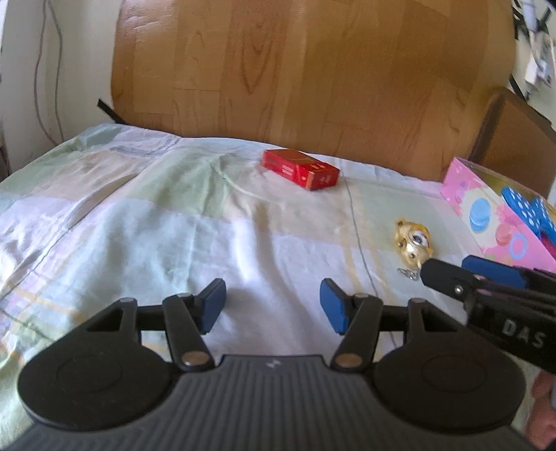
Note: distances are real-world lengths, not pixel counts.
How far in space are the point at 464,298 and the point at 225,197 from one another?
0.227m

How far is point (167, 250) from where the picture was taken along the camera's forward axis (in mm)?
186

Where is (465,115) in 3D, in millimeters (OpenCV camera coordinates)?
(369, -208, 359)

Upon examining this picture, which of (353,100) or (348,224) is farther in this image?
(353,100)

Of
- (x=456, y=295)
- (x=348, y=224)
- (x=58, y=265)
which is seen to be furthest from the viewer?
(x=348, y=224)

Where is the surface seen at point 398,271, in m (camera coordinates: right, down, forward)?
(0.110, 0.041, 0.205)

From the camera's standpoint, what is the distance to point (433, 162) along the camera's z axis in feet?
1.389

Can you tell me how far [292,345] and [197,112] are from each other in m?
0.406

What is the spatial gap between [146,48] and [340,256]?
459mm

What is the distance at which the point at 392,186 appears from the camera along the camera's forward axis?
0.359 meters

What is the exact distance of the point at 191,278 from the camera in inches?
6.68

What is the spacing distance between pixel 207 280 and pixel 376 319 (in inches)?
4.79

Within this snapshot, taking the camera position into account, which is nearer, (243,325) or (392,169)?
(243,325)

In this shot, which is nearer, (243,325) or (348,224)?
(243,325)

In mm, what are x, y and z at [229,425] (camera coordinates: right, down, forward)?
(-8, 41, 40)

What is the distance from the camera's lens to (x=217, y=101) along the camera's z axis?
397mm

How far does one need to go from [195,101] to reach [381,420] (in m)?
0.465

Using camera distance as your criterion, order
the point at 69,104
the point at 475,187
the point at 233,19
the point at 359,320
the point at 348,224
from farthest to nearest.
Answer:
1. the point at 69,104
2. the point at 233,19
3. the point at 475,187
4. the point at 348,224
5. the point at 359,320

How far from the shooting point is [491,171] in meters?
0.357

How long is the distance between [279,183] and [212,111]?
0.681ft

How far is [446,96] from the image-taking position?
0.346 metres

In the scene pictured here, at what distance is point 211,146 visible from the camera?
15.02 inches

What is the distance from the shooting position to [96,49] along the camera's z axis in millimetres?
340
